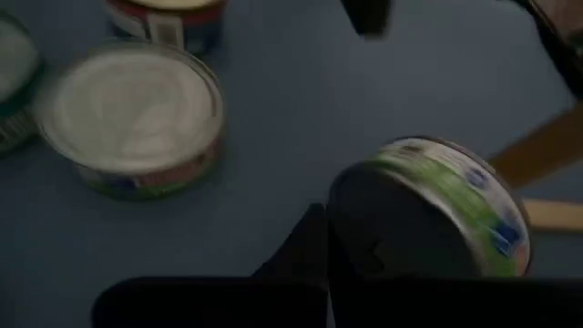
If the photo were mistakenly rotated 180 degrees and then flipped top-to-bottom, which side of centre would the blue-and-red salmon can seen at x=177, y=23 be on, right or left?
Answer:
right
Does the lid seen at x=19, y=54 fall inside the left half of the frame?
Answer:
yes
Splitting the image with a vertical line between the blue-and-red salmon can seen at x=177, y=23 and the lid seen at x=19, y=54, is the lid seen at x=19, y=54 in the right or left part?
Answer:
left
